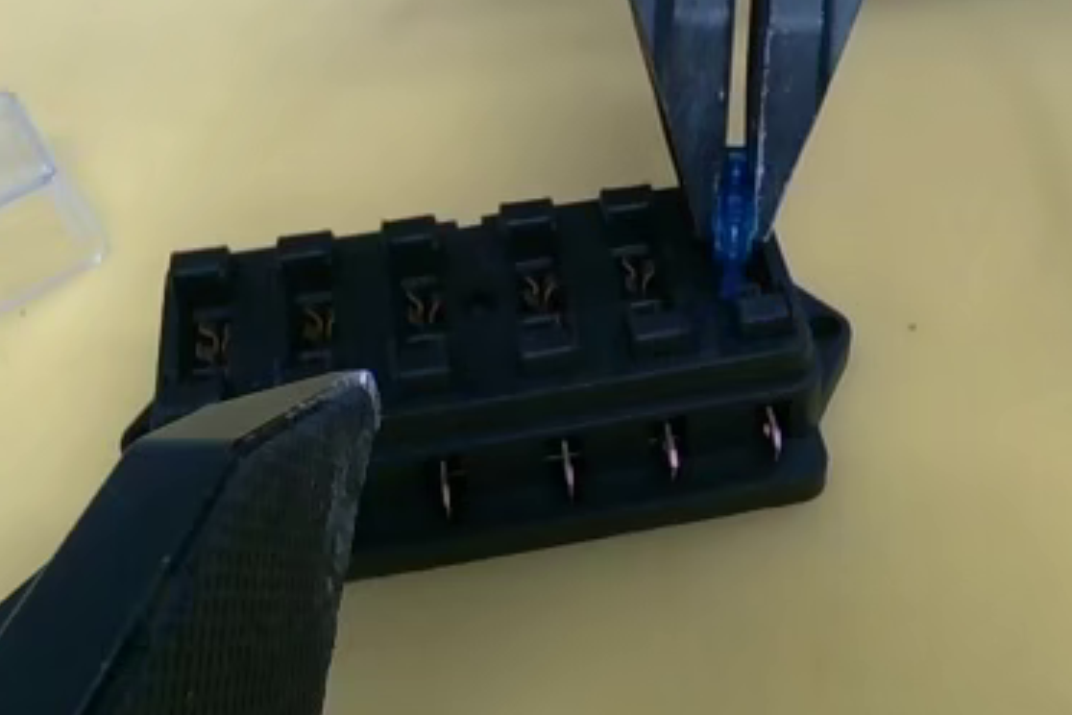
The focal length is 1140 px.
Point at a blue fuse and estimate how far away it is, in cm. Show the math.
Position in the image: (733, 214)
Endpoints: (733, 148), (733, 298)
Apparent size = 298 − 148 = 150 px
Real size ≈ 2.0 cm
Distance from the camera = focal length × real size / apparent size = 1140 × 2.0 / 150 = 15.2 cm
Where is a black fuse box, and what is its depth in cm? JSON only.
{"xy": [574, 387], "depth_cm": 14.9}
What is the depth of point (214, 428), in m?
0.081
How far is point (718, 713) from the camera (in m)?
0.145
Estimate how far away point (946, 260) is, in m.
0.189
